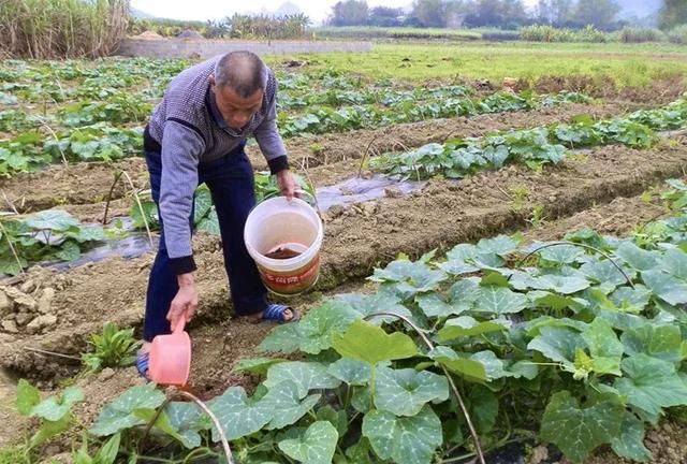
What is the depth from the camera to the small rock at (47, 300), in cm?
323.4
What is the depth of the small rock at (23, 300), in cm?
319.9
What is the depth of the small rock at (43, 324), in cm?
310.2
